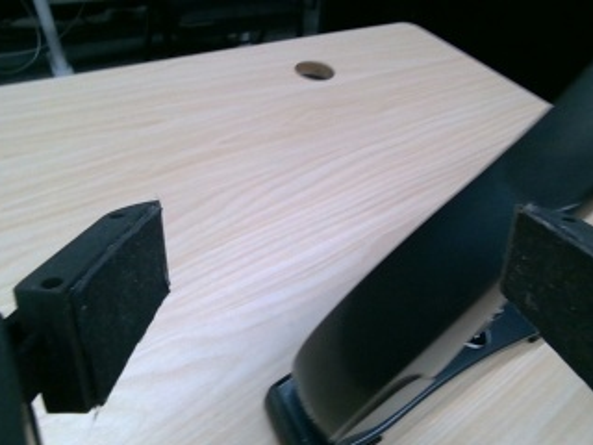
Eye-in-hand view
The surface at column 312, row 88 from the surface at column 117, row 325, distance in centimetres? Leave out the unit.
42.6
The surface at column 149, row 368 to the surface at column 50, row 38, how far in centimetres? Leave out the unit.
154.7
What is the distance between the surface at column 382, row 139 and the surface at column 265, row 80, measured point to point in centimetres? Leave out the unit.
15.5
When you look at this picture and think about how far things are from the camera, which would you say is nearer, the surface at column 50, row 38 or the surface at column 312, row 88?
surface at column 312, row 88
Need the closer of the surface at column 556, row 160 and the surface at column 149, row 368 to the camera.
surface at column 556, row 160
